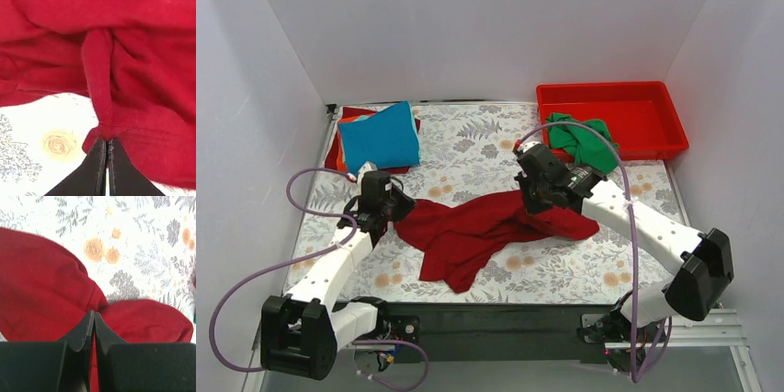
Input: If you stretched a string from the spot at [170, 80] straight to the spot at [63, 97], how long would it be in meters?
Output: 0.098m
Input: am i right that the spot at [87, 97] is further from camera than the spot at [170, 80]
Output: yep
Input: Range to the spot at [63, 97] in meters?
Output: 0.304m
